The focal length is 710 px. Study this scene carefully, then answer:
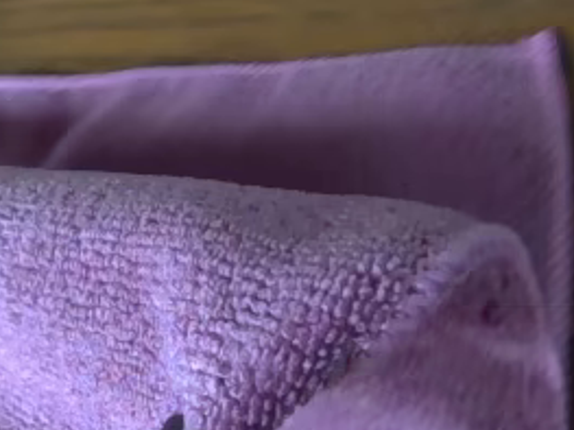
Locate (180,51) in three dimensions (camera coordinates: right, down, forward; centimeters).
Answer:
(-3.1, -4.7, 20.2)

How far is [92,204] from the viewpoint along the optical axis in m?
0.122

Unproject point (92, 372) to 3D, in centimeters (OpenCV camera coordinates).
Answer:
(-3.4, 2.8, 12.2)

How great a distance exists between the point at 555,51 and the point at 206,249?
3.53 inches

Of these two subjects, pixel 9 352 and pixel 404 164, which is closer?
pixel 9 352

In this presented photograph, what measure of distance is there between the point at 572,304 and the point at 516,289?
1.5 centimetres

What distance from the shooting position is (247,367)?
85 mm

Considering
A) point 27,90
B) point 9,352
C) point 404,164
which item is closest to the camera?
point 9,352

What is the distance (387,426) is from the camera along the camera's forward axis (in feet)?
0.463

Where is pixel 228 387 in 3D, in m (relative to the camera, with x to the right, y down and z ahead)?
(-0.007, 0.020, 0.083)

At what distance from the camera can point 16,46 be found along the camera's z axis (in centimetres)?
24.3

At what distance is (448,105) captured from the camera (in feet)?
0.516

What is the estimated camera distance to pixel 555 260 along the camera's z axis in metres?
0.140

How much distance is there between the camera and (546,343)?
0.135 m

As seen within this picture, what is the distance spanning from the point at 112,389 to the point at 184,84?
0.103 m

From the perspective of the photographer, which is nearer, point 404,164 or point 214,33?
point 404,164

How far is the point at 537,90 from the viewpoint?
0.149m

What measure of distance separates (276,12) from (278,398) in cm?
12.8

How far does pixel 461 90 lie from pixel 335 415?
73 millimetres

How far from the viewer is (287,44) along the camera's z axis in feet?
0.600

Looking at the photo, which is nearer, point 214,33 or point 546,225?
point 546,225

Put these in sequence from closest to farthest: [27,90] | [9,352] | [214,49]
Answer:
1. [9,352]
2. [214,49]
3. [27,90]
